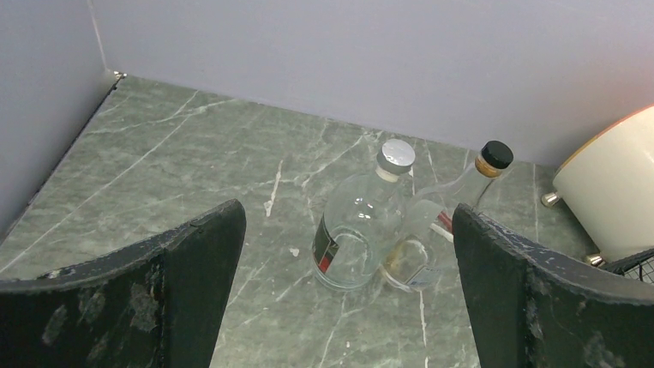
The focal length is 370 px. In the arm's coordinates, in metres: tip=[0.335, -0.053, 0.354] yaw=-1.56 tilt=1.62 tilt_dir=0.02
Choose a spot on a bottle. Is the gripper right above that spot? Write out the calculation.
Bottle: pixel (354, 239)
Spot straight below the gripper: below the picture
Offset right in the picture ≈ 0.062 m
Offset up in the picture ≈ 0.121 m
Picture right, in the arm's axes = (cos(yaw), sin(yaw)) = (cos(-1.56), sin(-1.56)) = (0.011, -1.000)
Picture up, in the arm's axes = (-sin(yaw), cos(yaw)) = (1.000, 0.011)
Move = offset right × picture right + offset up × picture up = 0.062 × (0.011, -1.000) + 0.121 × (1.000, 0.011) = (0.122, -0.061) m
New position = tip + move = (0.335, -0.053) + (0.122, -0.061) = (0.457, -0.114) m
Distance to move = √(0.122² + (-0.061)²) = 0.136 m
Lined up (within 0.02 m)? 0.136 ≥ 0.02, so no
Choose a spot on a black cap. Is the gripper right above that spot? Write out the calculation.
Black cap: pixel (495, 153)
Spot straight below the gripper: below the picture
Offset right in the picture ≈ 0.159 m
Offset up in the picture ≈ 0.151 m
Picture right, in the arm's axes = (cos(yaw), sin(yaw)) = (cos(-1.56), sin(-1.56)) = (0.011, -1.000)
Picture up, in the arm's axes = (-sin(yaw), cos(yaw)) = (1.000, 0.011)
Move = offset right × picture right + offset up × picture up = 0.159 × (0.011, -1.000) + 0.151 × (1.000, 0.011) = (0.153, -0.157) m
New position = tip + move = (0.335, -0.053) + (0.153, -0.157) = (0.488, -0.210) m
Distance to move = √(0.153² + (-0.157)²) = 0.219 m
Lined up (within 0.02 m)? 0.219 ≥ 0.02, so no
